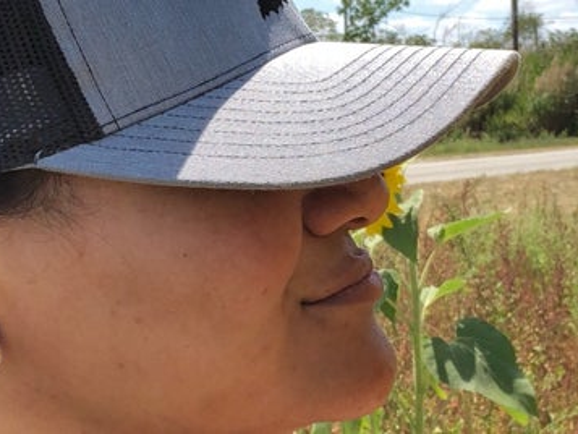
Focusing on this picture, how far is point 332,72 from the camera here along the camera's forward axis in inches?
43.0

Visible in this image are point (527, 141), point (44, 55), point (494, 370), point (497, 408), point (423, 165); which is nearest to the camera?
point (44, 55)

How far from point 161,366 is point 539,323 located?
9.92 feet

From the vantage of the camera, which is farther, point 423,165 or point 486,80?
point 423,165

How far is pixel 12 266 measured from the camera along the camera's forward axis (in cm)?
101

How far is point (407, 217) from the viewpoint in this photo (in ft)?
7.25

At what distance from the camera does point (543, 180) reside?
538 inches

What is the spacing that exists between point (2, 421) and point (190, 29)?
0.36 metres

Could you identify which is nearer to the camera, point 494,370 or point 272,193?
point 272,193

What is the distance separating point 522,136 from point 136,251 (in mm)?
25289

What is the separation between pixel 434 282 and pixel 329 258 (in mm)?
3349

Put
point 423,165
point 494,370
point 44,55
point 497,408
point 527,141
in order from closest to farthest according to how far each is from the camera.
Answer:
1. point 44,55
2. point 494,370
3. point 497,408
4. point 423,165
5. point 527,141

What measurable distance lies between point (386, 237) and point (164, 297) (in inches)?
48.2

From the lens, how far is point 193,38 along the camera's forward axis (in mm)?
1038

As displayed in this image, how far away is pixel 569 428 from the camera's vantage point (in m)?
3.04

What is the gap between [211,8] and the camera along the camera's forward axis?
1051 millimetres

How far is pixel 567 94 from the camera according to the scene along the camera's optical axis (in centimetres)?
2583

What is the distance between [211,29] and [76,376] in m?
0.31

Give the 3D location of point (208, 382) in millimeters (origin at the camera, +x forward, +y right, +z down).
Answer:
(1022, -66, 135)

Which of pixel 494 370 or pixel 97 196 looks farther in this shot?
pixel 494 370

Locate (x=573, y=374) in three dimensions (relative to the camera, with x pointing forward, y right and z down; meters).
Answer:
(3.36, 0.76, 0.42)

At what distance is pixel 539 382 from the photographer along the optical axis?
3.42 metres

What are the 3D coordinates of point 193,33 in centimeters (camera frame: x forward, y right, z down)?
(104, -8, -15)
